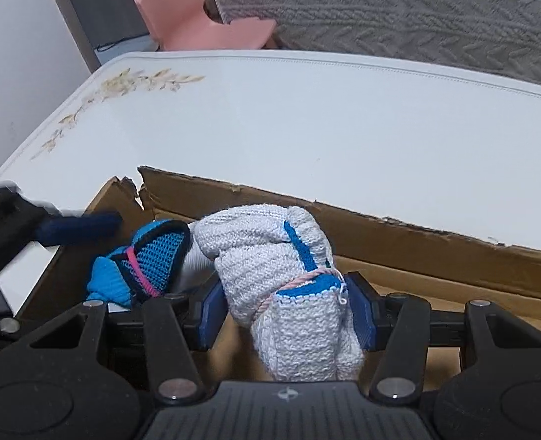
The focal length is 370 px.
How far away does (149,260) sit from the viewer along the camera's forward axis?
176 mm

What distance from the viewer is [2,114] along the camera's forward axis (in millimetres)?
983

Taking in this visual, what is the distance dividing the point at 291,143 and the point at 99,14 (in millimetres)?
2175

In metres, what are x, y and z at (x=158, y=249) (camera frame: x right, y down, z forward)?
(-0.056, 0.015, 0.177)

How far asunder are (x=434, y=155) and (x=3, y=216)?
269 millimetres

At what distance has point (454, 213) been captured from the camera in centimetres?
20.9

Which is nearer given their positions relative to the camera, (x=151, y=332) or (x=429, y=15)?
(x=151, y=332)

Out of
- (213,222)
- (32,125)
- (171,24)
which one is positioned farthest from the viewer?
(32,125)

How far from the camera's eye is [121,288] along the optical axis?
172mm

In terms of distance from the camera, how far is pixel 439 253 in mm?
162

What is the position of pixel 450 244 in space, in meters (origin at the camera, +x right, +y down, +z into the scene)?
(0.082, 0.012, 0.155)

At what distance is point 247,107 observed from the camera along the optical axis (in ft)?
1.061

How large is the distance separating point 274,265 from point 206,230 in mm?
31

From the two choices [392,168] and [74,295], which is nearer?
[74,295]

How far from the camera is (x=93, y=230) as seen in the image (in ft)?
0.651

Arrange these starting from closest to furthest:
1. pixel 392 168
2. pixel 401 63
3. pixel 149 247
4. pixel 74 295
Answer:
pixel 149 247
pixel 74 295
pixel 392 168
pixel 401 63

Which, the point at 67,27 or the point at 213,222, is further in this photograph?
the point at 67,27

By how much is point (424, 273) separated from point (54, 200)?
32.0cm

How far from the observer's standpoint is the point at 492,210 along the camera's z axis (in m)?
0.203

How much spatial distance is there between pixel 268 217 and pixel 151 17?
0.932 m

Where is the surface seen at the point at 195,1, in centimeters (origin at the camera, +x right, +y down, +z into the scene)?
(-23.7, -66.6, 98.2)

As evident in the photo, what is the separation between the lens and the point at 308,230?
13.5cm

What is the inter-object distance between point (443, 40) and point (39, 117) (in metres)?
1.354
